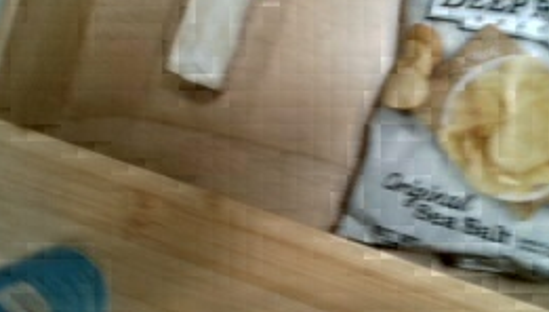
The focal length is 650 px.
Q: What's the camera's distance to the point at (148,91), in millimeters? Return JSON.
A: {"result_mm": 374}
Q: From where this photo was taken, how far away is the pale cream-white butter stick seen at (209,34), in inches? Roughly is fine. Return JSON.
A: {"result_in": 13}
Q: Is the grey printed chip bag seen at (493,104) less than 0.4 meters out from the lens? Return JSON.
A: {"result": true}
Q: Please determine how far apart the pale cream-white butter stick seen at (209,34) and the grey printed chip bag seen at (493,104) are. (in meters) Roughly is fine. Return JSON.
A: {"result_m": 0.15}
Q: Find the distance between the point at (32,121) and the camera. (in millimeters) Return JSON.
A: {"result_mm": 344}
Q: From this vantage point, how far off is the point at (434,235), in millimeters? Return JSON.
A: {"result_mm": 325}
